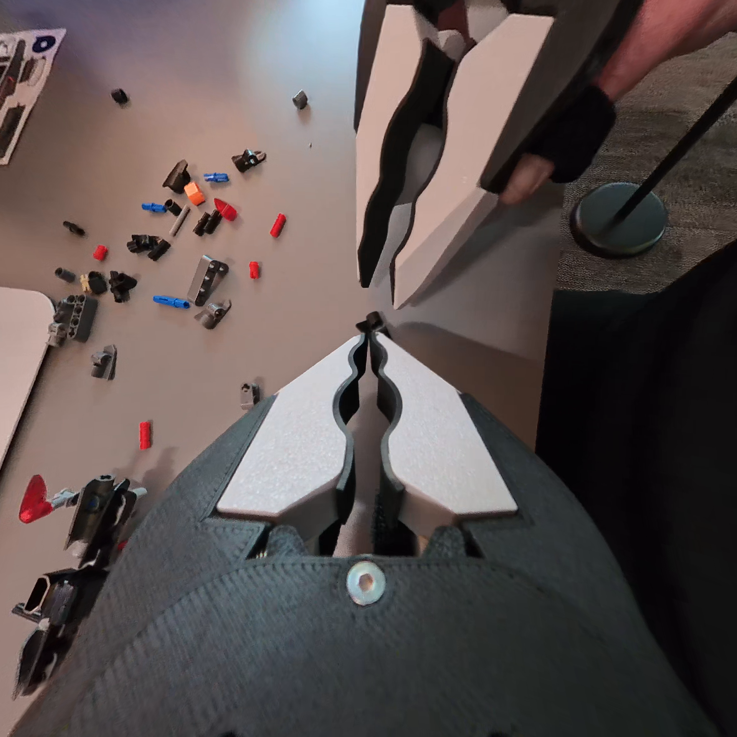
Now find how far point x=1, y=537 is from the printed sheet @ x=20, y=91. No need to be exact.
They're about 15 inches apart.
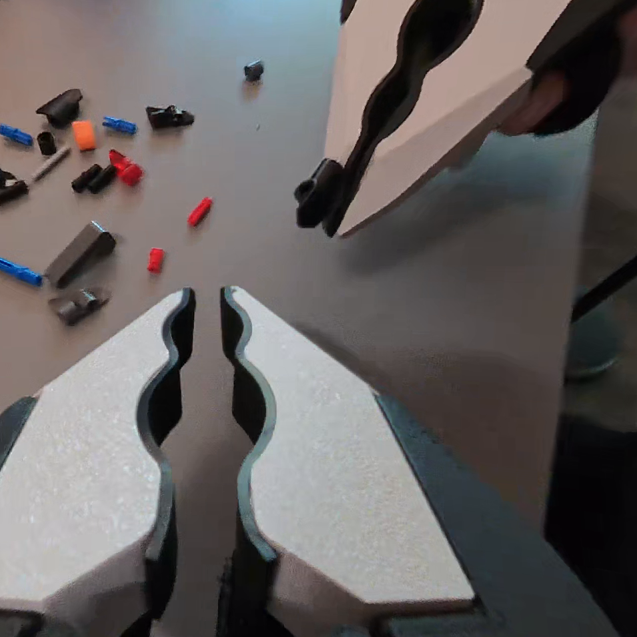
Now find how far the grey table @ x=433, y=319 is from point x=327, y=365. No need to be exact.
They're about 6 inches apart.
